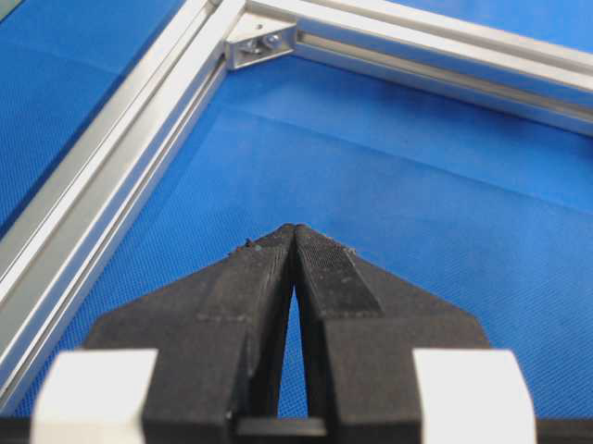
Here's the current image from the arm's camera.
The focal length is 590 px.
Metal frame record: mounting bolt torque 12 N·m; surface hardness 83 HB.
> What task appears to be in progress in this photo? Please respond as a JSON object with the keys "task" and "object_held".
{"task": "unclear; the gripper is over an empty surface", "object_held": null}
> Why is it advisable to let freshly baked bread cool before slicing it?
Cooling allows the crumb to set, so that the bread slices cleanly without becoming gummy.
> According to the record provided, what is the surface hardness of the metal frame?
83 HB
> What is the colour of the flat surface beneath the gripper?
The surface beneath the gripper is blue.
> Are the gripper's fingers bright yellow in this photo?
No, they are black.
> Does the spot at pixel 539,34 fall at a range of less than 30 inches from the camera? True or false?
true
